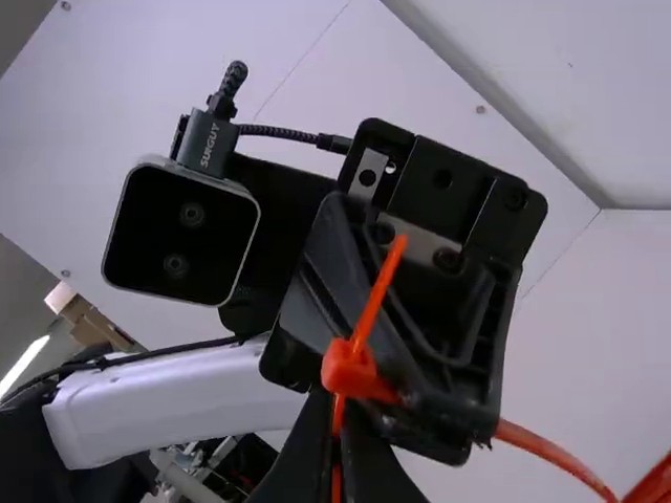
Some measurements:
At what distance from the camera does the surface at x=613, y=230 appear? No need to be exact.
28 inches
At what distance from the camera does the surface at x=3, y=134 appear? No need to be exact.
29 inches
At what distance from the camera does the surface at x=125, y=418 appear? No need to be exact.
10 inches
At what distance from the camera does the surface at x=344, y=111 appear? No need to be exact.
29 inches
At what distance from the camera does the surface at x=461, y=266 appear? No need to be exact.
5 inches
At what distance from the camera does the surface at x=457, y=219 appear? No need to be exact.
5 inches
